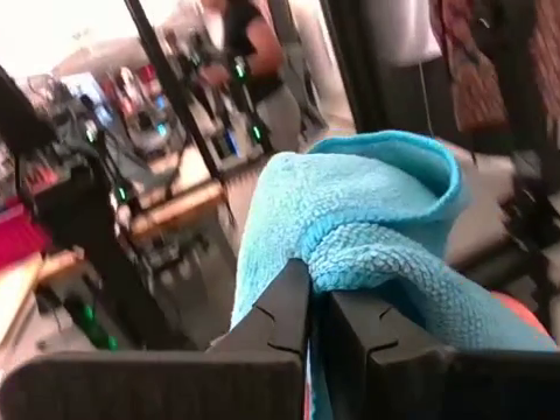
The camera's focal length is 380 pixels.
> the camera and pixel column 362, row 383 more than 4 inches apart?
no
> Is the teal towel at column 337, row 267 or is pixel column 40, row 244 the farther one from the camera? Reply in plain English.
Checking the teal towel at column 337, row 267 against pixel column 40, row 244, the farther from the camera turns out to be pixel column 40, row 244.
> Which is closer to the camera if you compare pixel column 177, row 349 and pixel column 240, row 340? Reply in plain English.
Of pixel column 177, row 349 and pixel column 240, row 340, the one in front from the camera's view is pixel column 240, row 340.
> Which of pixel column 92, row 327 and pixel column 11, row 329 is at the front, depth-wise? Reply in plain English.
Of pixel column 92, row 327 and pixel column 11, row 329, nearest the camera position is pixel column 11, row 329.
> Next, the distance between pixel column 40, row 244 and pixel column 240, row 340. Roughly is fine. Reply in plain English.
A straight line from pixel column 40, row 244 to pixel column 240, row 340 would be 73 inches long.
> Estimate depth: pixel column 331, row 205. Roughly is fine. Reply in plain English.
Measured from the camera, pixel column 331, row 205 is 4 inches away.
